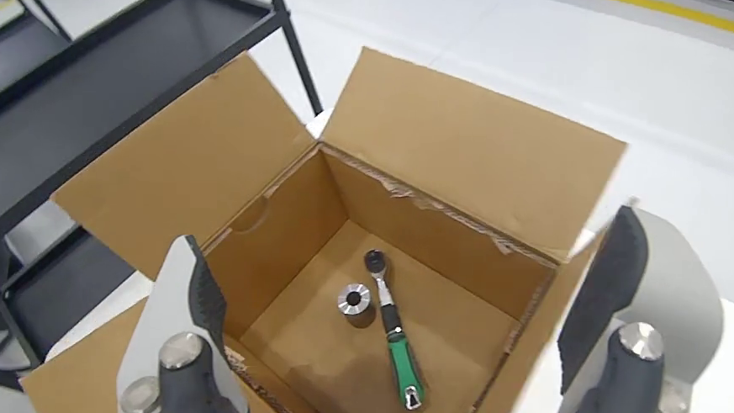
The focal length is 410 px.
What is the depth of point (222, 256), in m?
0.427
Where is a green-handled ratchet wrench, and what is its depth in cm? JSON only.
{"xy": [393, 334], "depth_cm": 45.8}
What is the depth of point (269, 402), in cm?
31.2
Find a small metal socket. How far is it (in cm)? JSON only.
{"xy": [356, 299], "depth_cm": 46.9}
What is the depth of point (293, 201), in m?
0.479
